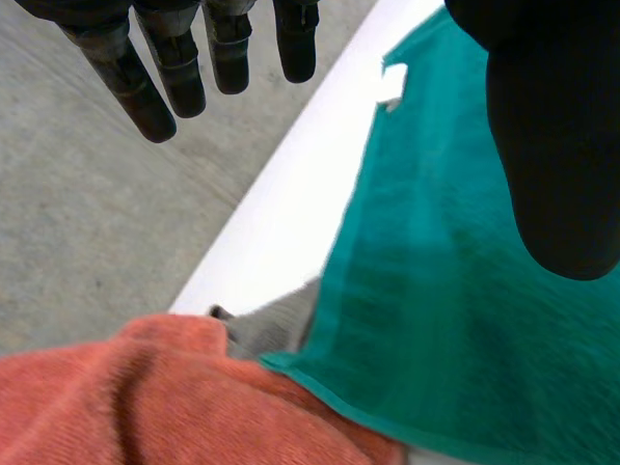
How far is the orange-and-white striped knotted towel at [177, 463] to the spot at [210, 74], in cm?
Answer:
This image doesn't seem to have an orange-and-white striped knotted towel in it.
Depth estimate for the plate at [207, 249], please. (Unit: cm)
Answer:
I can't see the plate here.
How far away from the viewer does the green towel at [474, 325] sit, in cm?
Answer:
approximately 19.2 cm
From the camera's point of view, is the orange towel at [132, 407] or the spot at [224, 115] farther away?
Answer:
the spot at [224, 115]
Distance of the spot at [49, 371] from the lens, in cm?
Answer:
approximately 19.0 cm
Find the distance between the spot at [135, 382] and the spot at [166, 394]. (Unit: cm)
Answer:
approximately 1.4 cm
